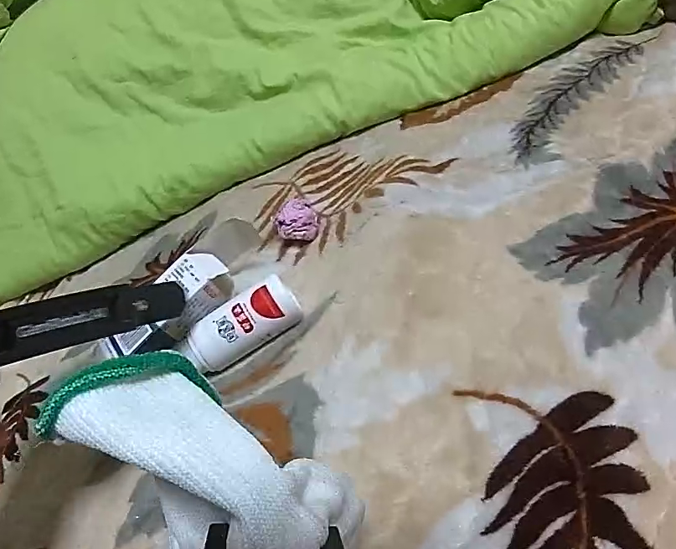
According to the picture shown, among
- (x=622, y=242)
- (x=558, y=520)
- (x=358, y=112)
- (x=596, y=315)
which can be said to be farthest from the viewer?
(x=358, y=112)

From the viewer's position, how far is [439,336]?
0.227m

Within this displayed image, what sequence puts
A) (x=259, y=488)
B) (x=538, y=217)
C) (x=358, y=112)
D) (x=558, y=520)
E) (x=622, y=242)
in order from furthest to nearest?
(x=358, y=112) → (x=538, y=217) → (x=622, y=242) → (x=558, y=520) → (x=259, y=488)

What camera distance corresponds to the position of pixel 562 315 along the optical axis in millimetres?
208

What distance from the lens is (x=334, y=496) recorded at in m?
0.120

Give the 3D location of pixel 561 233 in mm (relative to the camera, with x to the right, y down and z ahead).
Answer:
(115, -27, 251)

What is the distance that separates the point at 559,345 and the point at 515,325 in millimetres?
23

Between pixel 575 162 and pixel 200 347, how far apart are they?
0.251 m

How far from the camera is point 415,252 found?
0.886 feet

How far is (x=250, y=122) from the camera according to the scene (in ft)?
1.542

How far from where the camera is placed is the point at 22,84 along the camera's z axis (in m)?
0.532

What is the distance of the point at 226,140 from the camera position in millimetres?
470

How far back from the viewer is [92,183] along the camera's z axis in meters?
0.490

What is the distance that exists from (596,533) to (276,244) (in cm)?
27.2

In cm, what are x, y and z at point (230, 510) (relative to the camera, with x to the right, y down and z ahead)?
(-2.2, 4.9, 9.7)

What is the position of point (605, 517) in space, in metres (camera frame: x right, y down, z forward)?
(0.088, 0.070, 0.134)

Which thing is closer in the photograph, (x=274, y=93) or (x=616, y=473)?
(x=616, y=473)

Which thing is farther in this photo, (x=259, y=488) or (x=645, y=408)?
(x=645, y=408)

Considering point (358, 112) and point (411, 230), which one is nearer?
point (411, 230)

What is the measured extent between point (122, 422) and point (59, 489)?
8.74 inches

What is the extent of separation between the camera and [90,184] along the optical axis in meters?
0.490

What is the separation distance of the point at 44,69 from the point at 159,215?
28.3cm

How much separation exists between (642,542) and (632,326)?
0.092 meters
